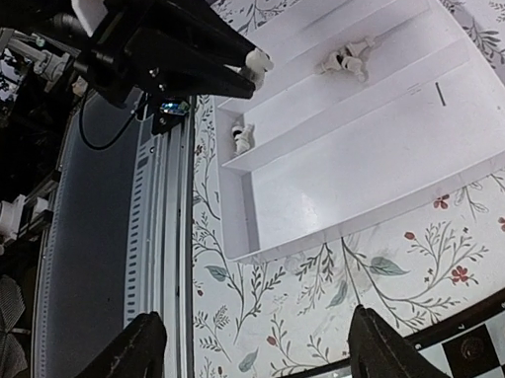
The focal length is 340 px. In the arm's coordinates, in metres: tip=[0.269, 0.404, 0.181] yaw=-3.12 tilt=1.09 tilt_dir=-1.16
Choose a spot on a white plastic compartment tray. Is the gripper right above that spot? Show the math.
White plastic compartment tray: at (349, 154)
Where the gripper would land: (394, 319)
Gap right in the picture ≈ -0.016 m
Gap up in the picture ≈ 0.144 m
Picture right, in the arm's axes = (cos(yaw), sin(yaw)) = (cos(-3.12), sin(-3.12)) = (-1.000, -0.022)
Picture up, in the arm's axes = (-sin(yaw), cos(yaw)) = (0.022, -1.000)
Move = gap right × picture right + gap up × picture up = -0.016 × (-1.000, -0.022) + 0.144 × (0.022, -1.000) = (0.019, -0.144) m
Target = tip + move = (0.269, 0.404) + (0.019, -0.144) = (0.288, 0.260) m
Length of the move = √(0.019² + (-0.144)²) = 0.145 m
Lined up (within 0.02 m)? 0.145 ≥ 0.02, so no
